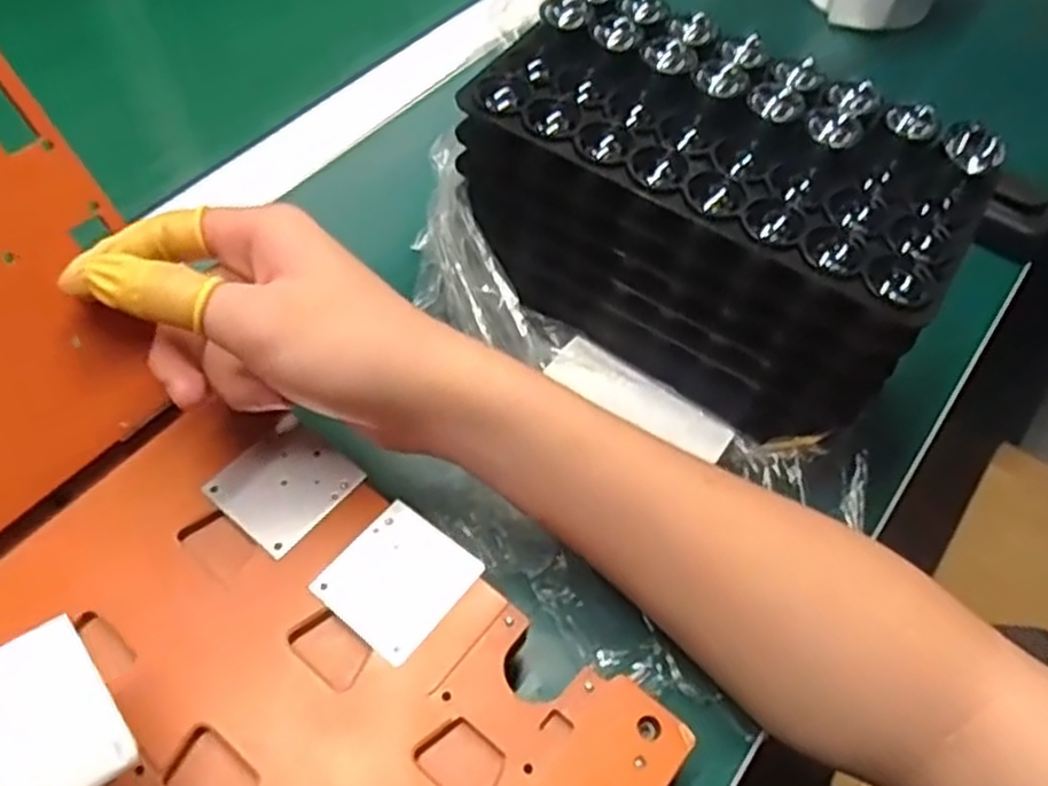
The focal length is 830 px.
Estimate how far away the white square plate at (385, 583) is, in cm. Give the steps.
Opposite edges: (442, 531), (354, 632)
True size ≈ 4.9 cm
Size in pixels = √((442 - 354)² + (632 - 531)²) = 134 px
Distance = focal length · true size / size in pixels = 830 · 4.9 / 134 = 30.4 cm
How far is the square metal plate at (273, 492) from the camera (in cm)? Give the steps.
Opposite edges: (237, 527), (326, 443)
True size ≈ 4.8 cm
Size in pixels = √((326 - 237)² + (527 - 443)²) = 122 px
Distance = focal length · true size / size in pixels = 830 · 4.8 / 122 = 32.7 cm
